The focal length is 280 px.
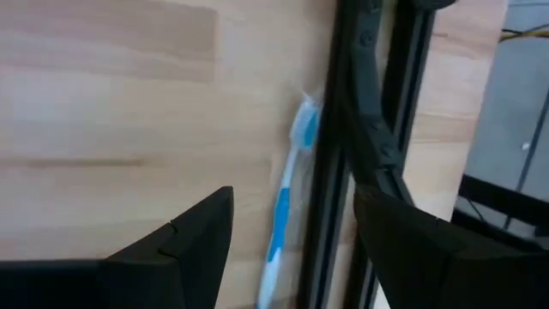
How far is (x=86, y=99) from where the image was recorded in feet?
0.502

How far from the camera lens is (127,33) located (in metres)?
0.152

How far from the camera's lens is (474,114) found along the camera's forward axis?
26.9 cm

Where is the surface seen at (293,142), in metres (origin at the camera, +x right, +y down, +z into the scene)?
(0.015, -0.007, 0.203)

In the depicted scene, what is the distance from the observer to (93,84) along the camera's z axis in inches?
6.00

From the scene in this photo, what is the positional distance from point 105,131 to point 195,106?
0.053 metres

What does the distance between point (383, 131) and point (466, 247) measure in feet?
0.379

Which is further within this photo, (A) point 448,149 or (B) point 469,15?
(A) point 448,149

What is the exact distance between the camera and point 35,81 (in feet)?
0.468

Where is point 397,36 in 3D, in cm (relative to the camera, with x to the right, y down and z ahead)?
(9.2, -8.6, 20.5)

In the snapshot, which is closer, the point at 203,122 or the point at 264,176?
the point at 203,122

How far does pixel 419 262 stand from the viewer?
0.223ft

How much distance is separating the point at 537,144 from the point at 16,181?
8.535ft

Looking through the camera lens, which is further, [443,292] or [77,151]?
[77,151]

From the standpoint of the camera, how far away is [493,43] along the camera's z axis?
0.838ft

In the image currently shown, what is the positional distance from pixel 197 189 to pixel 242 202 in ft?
0.113

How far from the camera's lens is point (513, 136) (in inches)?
69.96

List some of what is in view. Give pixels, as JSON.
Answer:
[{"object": "black frame rail", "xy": [344, 154]}]
